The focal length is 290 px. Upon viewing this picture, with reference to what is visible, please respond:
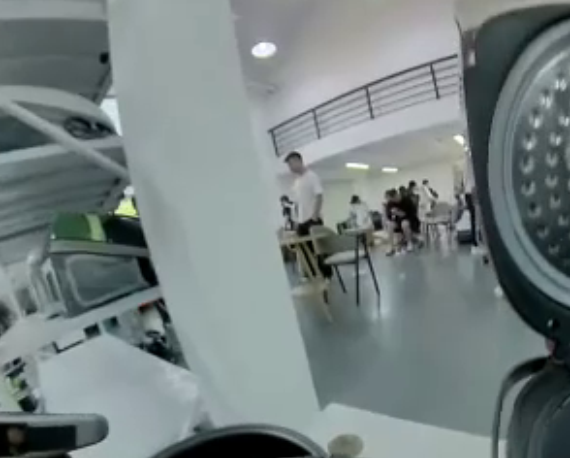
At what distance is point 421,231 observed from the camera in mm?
4889

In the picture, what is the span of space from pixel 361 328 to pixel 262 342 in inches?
65.42

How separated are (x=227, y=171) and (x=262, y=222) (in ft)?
0.48

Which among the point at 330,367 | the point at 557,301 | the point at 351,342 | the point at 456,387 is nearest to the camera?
the point at 557,301

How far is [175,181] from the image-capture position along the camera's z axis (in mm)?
607

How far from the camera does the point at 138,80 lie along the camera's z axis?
0.63 m

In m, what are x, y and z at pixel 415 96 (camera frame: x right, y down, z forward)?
(2.371, -2.648, 5.296)

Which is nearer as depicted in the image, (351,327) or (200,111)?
(200,111)

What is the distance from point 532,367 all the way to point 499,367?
144.8 cm

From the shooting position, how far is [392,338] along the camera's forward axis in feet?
6.01

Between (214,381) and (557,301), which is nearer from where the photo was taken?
(557,301)

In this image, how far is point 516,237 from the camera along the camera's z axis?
0.18 meters

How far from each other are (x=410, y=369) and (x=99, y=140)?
1707mm

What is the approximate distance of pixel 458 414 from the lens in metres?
0.96

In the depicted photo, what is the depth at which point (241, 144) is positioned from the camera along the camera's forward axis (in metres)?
0.73

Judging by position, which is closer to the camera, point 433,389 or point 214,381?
point 214,381

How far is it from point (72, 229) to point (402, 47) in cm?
632.8

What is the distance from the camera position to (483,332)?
154.8 centimetres

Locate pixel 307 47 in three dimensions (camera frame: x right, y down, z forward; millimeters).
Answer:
(382, -3971, 6253)

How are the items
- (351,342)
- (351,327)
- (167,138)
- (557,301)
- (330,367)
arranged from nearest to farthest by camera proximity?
1. (557,301)
2. (167,138)
3. (330,367)
4. (351,342)
5. (351,327)

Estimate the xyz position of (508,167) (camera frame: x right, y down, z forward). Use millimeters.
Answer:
(156, -53, 180)

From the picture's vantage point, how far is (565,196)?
16.7cm

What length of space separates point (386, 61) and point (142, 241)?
20.263 feet
